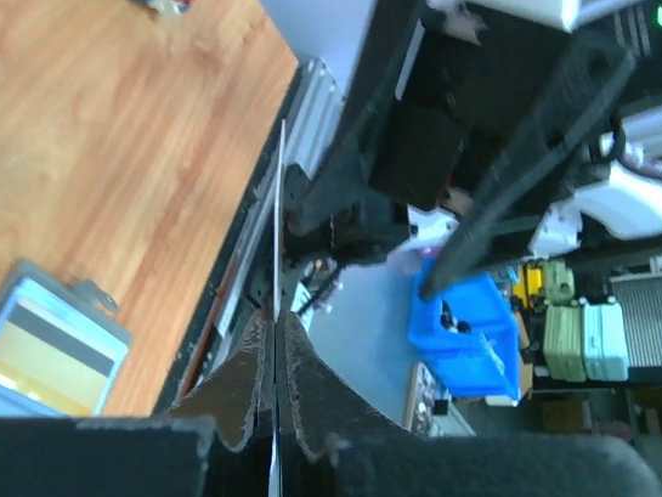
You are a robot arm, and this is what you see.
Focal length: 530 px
The spot at (92, 9) lies at roughly 421 mm from the camera.
In this image, the depth of the spot at (488, 204) is roughly 209 mm.
Relative to the camera, the spot at (654, 292) sits at a depth of 4458 mm.
From the camera's viewpoint, the farther of the spot at (497, 473) and the spot at (586, 68) is the spot at (586, 68).
The spot at (175, 130) sits 481 mm from the camera.
From where the picture was taken, the spot at (300, 411) is about 77 mm away.
The Euclidean distance from the spot at (654, 292) to the spot at (175, 130) measures 4847 mm.
